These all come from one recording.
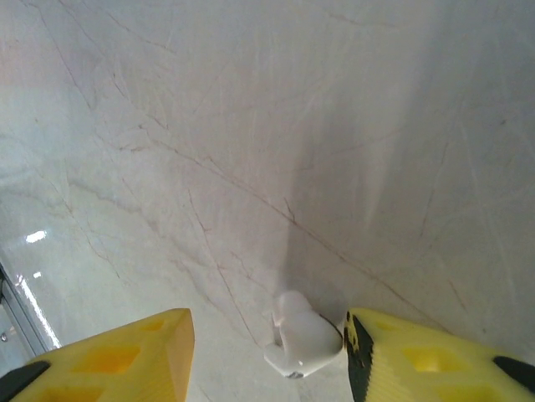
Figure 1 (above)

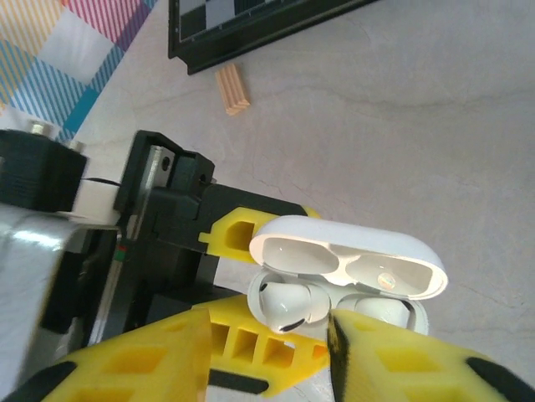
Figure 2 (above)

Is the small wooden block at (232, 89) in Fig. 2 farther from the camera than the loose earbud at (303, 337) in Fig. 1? Yes
